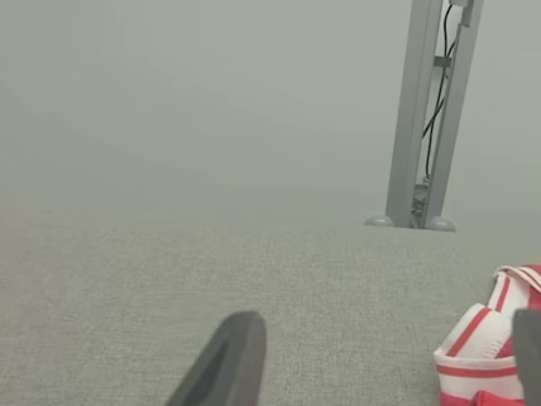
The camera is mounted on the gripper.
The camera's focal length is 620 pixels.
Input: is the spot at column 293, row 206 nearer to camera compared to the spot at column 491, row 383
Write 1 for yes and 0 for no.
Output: 0
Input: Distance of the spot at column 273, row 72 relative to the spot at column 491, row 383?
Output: My estimate is 52.1 centimetres.
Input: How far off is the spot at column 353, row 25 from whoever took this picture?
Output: It's roughly 67.0 centimetres from the lens.
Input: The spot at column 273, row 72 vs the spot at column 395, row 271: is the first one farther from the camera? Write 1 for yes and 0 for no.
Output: 1
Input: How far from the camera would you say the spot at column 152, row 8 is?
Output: Maybe 69.3 centimetres.
